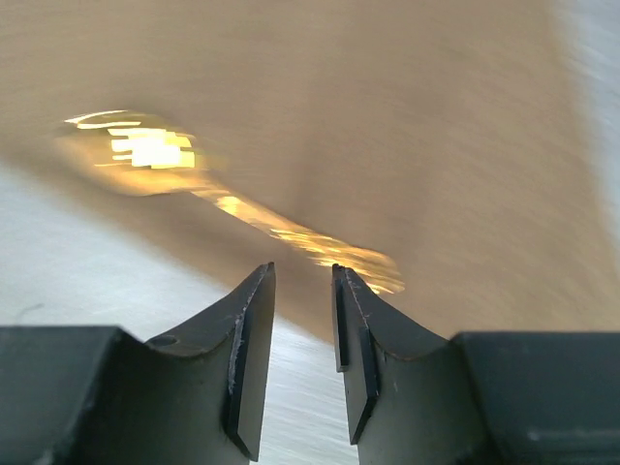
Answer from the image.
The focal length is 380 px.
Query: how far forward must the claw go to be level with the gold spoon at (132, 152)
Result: 11.1 cm.
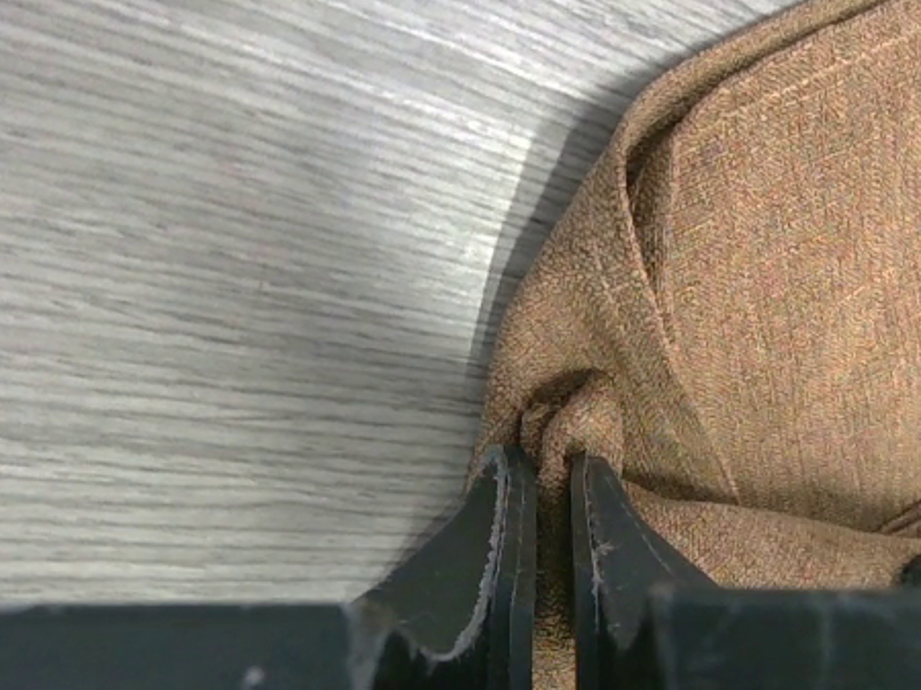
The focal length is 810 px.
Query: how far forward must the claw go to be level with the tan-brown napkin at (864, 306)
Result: 4.8 cm.
